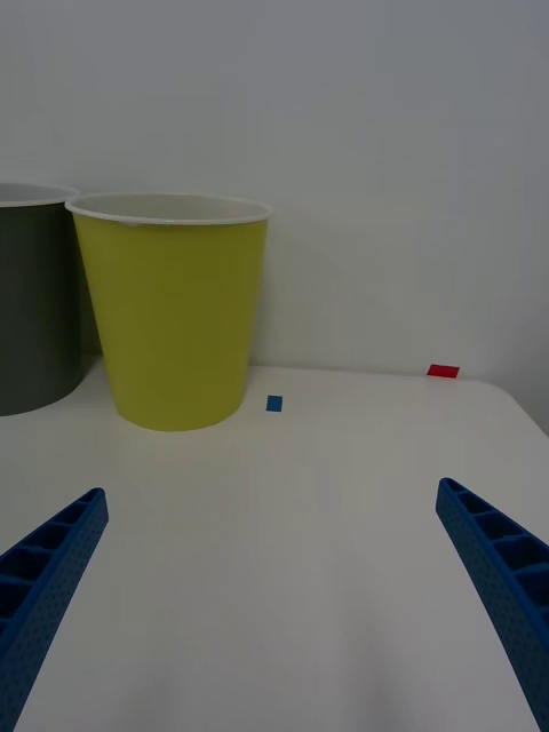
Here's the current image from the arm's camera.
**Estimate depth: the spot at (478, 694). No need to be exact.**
About 10 in.

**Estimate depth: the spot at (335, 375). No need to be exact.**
About 25 in.

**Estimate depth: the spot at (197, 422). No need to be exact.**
About 20 in.

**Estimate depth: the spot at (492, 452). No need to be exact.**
About 19 in.

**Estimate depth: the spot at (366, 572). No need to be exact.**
About 13 in.

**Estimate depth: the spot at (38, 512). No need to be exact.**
About 15 in.

